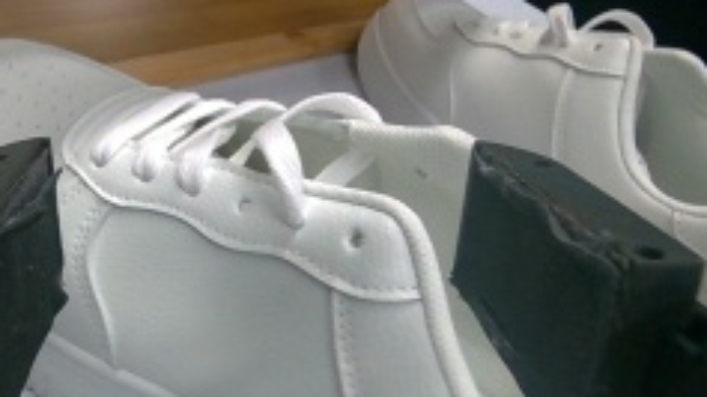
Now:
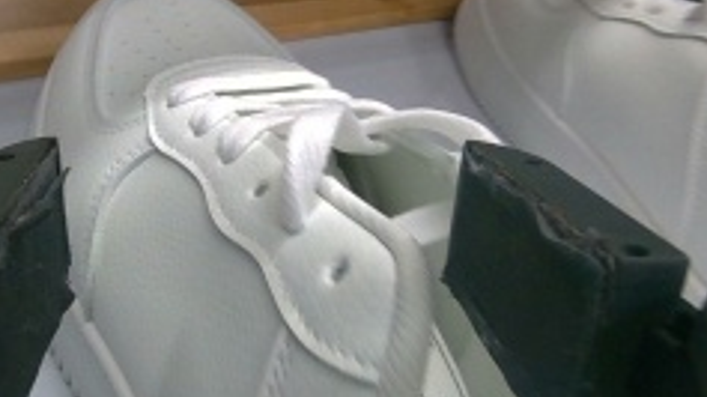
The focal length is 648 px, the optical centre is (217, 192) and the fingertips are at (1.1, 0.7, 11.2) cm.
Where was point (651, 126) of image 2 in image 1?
[521, 135]
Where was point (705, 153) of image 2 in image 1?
[563, 154]
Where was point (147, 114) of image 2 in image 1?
[83, 178]
